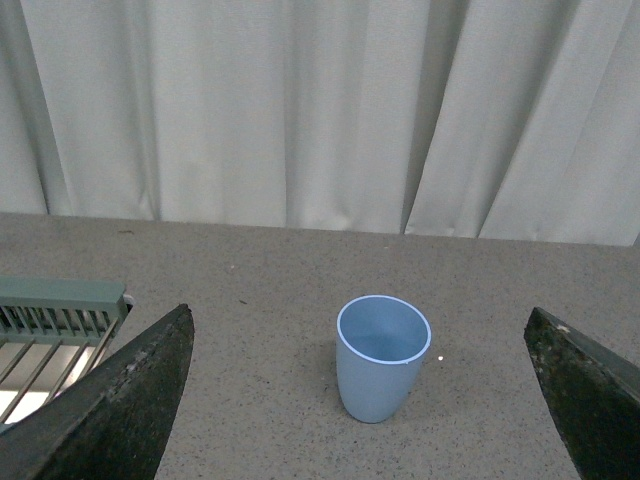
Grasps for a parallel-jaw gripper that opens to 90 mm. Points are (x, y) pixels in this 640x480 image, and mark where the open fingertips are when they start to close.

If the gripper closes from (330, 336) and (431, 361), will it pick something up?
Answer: Yes

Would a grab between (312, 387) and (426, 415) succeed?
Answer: No

